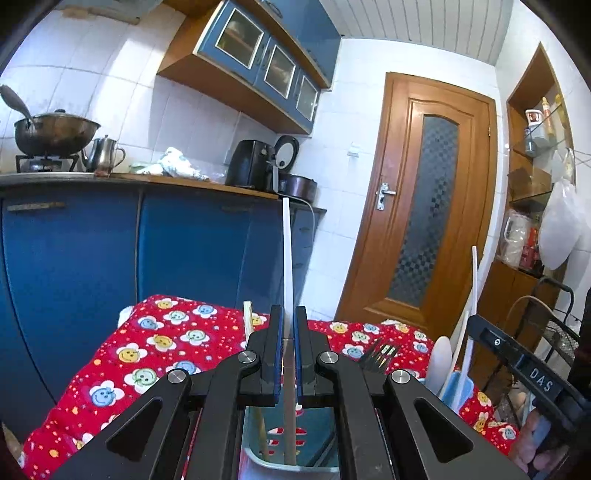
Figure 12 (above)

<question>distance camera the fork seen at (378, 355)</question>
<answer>Roughly 0.33 m.</answer>
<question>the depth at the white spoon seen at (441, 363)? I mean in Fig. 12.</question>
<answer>About 0.13 m from the camera.</answer>
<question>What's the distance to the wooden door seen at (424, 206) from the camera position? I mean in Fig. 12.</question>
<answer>Somewhere near 1.24 m.</answer>
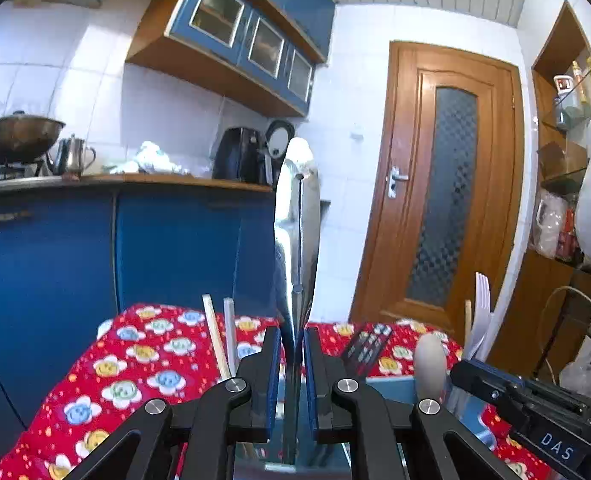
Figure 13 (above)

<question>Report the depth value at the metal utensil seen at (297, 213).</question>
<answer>Looks like 0.13 m.</answer>
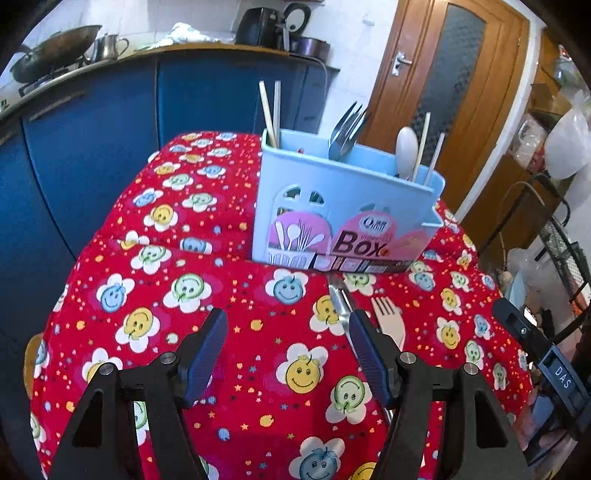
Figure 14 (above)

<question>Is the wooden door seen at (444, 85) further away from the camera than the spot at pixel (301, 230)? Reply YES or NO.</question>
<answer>YES.</answer>
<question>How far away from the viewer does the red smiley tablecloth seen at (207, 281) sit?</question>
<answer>Estimated at 0.19 m.</answer>
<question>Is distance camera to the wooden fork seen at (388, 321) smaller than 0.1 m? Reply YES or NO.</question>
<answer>NO.</answer>
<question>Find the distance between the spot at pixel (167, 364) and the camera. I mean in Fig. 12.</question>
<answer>About 0.22 m from the camera.</answer>
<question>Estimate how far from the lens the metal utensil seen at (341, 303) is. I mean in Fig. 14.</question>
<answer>Roughly 0.19 m.</answer>
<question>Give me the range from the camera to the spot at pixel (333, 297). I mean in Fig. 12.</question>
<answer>1.59 m.</answer>
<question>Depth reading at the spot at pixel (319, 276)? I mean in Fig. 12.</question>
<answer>Roughly 1.62 m.</answer>
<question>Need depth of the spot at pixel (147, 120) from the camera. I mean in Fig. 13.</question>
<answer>It's about 0.94 m away.</answer>
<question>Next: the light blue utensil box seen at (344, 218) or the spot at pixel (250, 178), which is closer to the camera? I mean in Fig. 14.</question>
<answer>Closer: the light blue utensil box seen at (344, 218)</answer>
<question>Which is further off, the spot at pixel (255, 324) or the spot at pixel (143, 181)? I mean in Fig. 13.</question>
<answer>The spot at pixel (143, 181), it's more distant.</answer>
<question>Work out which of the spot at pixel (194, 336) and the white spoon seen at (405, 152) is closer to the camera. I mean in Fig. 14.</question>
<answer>The nearer one is the spot at pixel (194, 336).</answer>
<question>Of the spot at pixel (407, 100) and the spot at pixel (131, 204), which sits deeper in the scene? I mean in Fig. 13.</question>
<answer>My answer is the spot at pixel (407, 100).</answer>
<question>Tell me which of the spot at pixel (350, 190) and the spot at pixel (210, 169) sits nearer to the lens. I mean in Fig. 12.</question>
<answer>The spot at pixel (210, 169), I think.</answer>
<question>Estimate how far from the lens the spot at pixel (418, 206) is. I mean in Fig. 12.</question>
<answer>I'd estimate 1.26 m.</answer>
